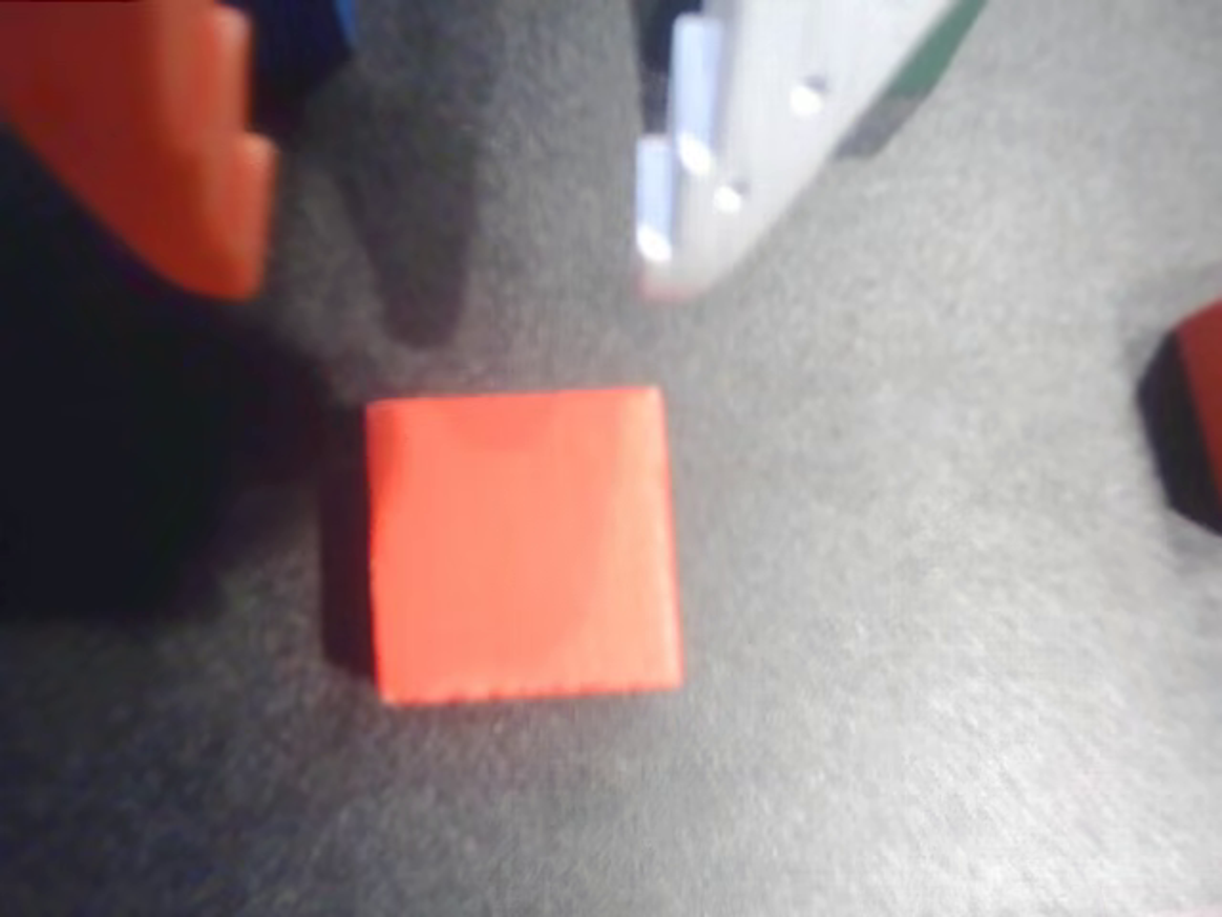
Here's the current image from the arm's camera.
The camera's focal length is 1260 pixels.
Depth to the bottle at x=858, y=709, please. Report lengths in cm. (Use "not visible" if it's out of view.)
not visible
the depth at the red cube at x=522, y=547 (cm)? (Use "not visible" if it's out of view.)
13.0
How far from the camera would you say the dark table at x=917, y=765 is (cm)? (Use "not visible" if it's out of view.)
15.8
